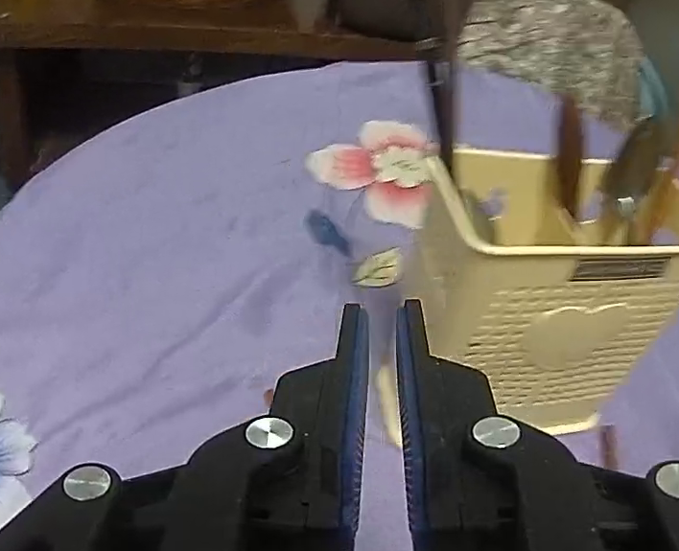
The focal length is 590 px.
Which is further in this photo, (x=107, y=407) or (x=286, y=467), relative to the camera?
(x=107, y=407)

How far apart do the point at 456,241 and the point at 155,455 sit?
0.188 metres

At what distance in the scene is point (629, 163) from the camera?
265 mm

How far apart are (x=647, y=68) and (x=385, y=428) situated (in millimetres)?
1094

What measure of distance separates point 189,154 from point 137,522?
0.450 m

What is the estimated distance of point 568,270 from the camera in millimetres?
225

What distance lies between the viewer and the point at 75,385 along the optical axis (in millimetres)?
307

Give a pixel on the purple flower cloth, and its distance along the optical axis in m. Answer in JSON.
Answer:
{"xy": [152, 272], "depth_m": 0.382}

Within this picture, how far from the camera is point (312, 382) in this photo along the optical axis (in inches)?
3.87

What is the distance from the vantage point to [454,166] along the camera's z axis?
25.1 cm

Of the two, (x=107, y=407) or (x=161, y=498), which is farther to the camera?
(x=107, y=407)

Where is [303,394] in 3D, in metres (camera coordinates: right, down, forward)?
(-0.006, 0.020, 0.096)

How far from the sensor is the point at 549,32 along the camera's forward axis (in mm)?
821

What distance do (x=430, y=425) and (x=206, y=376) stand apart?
264 millimetres

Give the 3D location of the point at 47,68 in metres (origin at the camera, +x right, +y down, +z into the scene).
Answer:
(-0.511, -0.332, 0.879)

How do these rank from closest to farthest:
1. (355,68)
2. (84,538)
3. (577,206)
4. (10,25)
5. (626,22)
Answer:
(84,538) → (577,206) → (355,68) → (10,25) → (626,22)

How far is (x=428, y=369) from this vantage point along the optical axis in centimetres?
9.9

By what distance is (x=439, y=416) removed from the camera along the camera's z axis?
8.8cm
